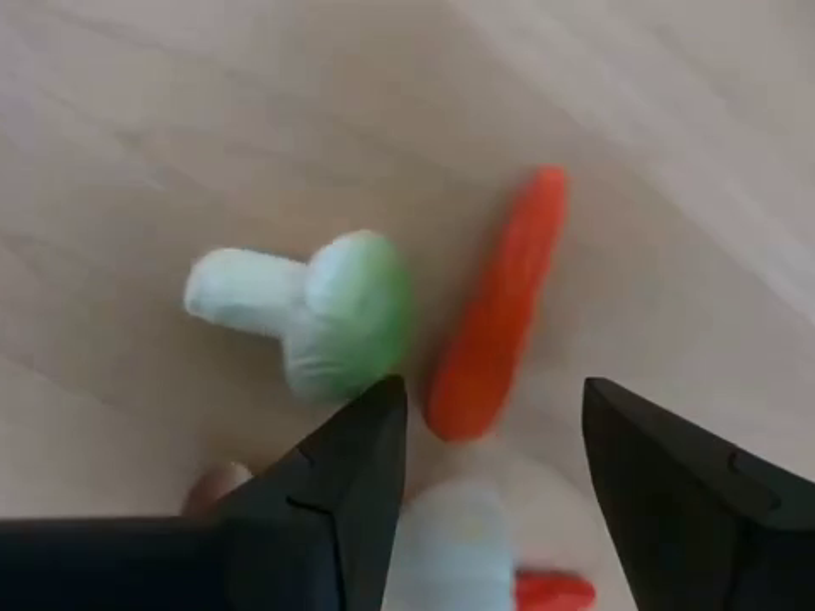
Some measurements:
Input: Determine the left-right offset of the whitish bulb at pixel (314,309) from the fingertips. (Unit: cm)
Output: 3.2 to the left
